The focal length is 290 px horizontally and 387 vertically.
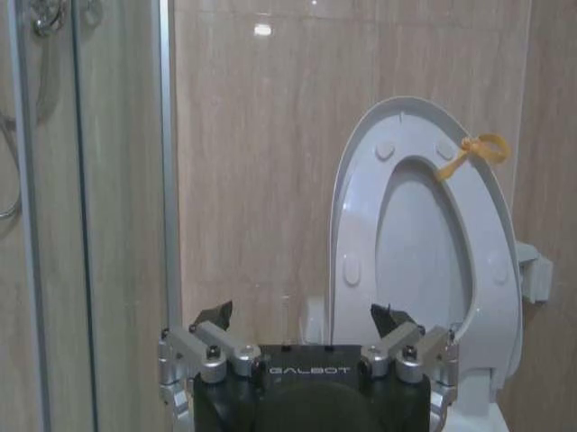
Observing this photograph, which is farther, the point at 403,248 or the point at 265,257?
the point at 265,257

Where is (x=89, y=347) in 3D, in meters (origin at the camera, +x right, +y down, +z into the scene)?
(-0.356, 0.166, 0.520)

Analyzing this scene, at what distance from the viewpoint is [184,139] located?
0.868 metres

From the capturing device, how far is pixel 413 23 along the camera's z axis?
85.9 centimetres

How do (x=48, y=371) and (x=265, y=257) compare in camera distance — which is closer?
(x=48, y=371)

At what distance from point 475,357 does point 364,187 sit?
1.115ft

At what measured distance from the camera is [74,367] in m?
0.498

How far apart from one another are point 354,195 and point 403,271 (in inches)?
6.83

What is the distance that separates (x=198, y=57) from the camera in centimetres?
85.2

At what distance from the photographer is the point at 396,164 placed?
59.9 centimetres

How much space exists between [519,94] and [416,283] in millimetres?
644

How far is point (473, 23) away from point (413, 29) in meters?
0.189

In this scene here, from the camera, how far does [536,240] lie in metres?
0.845

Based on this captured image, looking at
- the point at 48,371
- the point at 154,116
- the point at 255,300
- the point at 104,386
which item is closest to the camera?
the point at 48,371

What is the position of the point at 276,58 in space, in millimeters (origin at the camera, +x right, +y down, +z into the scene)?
(-40, -361, 854)

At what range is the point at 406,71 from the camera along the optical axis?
866 mm

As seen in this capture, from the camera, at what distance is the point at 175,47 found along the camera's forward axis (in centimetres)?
84.6

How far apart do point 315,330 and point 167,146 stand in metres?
0.559

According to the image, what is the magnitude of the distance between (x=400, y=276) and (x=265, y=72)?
56.8cm

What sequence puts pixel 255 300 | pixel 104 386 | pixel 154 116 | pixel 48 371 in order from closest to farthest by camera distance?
pixel 48 371 < pixel 104 386 < pixel 154 116 < pixel 255 300

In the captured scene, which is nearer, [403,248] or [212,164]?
[403,248]

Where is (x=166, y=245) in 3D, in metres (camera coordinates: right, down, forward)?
(-0.358, 0.048, 0.847)

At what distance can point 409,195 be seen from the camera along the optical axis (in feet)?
2.086
